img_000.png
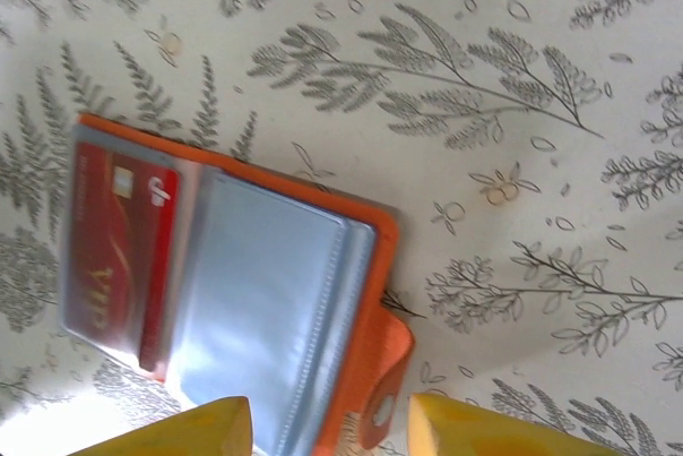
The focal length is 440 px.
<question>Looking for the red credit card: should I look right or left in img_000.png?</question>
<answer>left</answer>
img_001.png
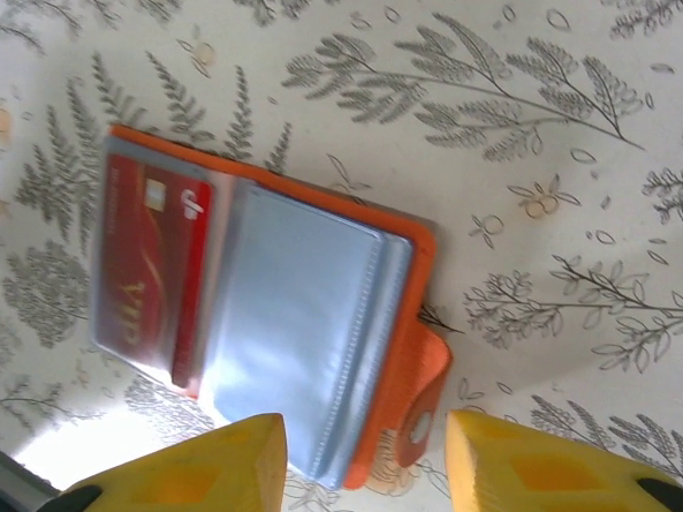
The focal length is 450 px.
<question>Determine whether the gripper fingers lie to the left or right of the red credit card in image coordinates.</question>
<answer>right</answer>
